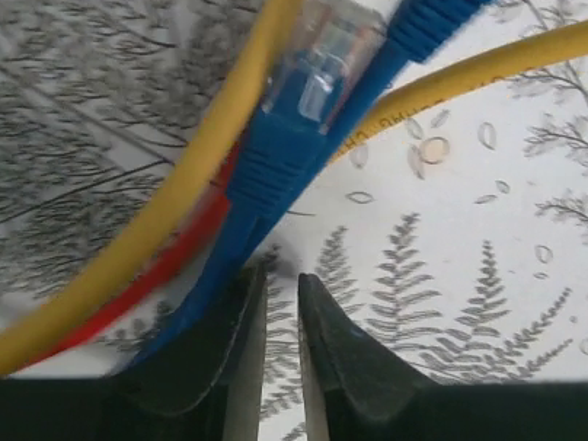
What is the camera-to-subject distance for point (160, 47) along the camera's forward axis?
0.364 feet

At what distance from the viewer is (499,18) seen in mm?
124

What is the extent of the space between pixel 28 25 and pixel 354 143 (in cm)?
7.0

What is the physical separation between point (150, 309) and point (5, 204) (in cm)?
4.5

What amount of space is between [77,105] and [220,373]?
6.4 centimetres

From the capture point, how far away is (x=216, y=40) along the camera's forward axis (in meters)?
0.113

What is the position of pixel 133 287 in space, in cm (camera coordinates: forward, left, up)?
(14.4, 4.1, -1.7)

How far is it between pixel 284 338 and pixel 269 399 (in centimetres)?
2.8

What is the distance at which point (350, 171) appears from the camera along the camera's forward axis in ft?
0.454

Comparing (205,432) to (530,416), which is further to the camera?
(205,432)

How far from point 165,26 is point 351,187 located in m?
0.059

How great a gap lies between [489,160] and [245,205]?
68mm

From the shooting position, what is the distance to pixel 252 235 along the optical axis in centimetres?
12.7

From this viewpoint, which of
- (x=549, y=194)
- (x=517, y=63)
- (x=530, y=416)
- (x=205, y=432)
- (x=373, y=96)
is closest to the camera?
(x=530, y=416)

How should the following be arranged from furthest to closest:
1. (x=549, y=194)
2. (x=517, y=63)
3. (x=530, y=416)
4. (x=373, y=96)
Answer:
(x=549, y=194) → (x=517, y=63) → (x=373, y=96) → (x=530, y=416)

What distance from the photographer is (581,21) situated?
12.9cm

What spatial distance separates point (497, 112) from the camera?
5.46 inches

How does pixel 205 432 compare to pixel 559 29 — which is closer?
pixel 205 432

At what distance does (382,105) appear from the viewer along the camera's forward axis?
0.125 metres

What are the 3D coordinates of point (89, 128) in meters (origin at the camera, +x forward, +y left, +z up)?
(0.117, 0.042, 0.019)

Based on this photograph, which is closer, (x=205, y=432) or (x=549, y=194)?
(x=205, y=432)

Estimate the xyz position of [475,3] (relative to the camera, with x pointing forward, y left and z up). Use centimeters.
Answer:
(8.3, -2.6, 3.1)

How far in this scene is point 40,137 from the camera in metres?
0.116
